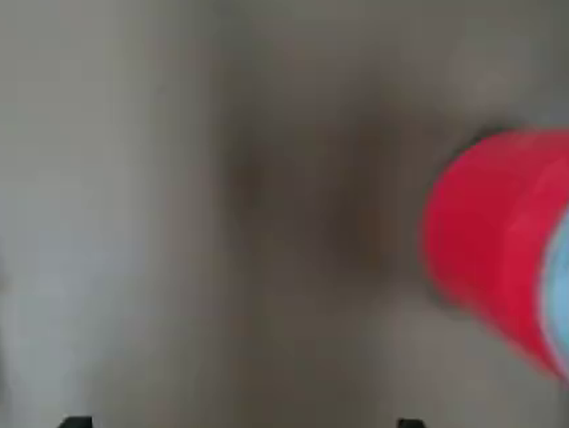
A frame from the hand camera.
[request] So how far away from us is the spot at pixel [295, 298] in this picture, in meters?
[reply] Estimated at 0.510 m.
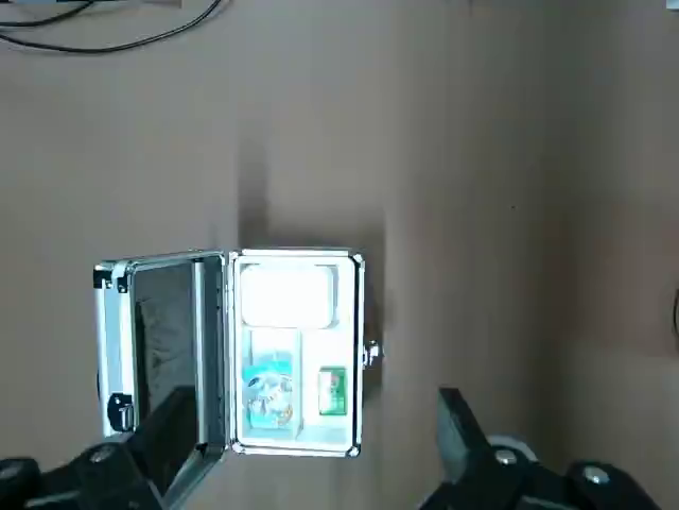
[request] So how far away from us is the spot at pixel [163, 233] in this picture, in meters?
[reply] Estimated at 0.618 m.
